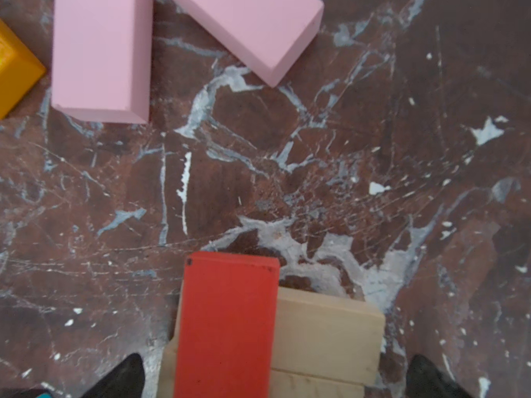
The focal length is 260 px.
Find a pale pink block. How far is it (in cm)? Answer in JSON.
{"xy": [101, 11], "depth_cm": 9.4}
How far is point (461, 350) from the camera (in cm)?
11.0
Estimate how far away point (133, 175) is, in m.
0.11
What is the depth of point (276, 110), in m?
0.11
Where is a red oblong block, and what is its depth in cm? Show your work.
Position in the image: (228, 296)
Endpoints: (178, 348), (271, 357)
Size in pixels = √((271 - 178)² + (357 - 348)²) = 93 px
Real size ≈ 2.9 cm
Depth = focal length × real size / size in pixels = 260 × 2.9 / 93 = 8.1 cm
